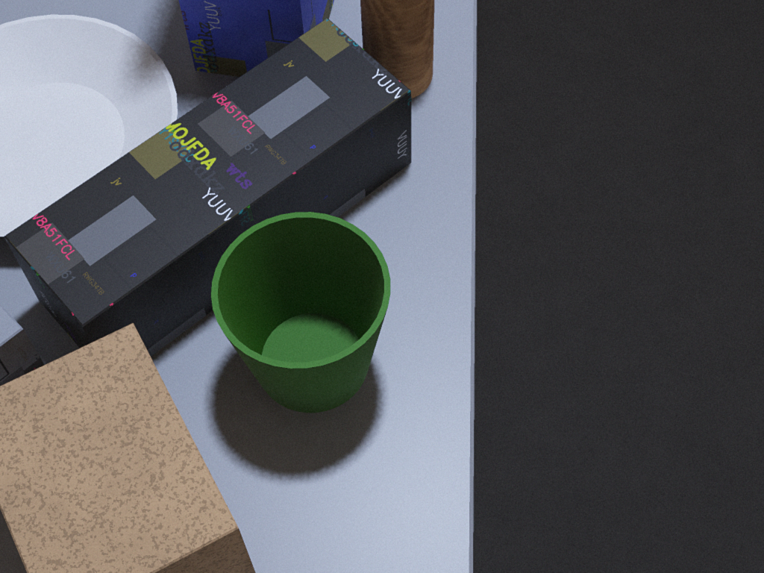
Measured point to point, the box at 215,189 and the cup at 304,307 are 78 millimetres apart.
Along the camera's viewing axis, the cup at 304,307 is 639 millimetres out.
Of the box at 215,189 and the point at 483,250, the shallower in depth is the box at 215,189.
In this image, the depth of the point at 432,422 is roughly 616 millimetres.
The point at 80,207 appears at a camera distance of 605 millimetres.
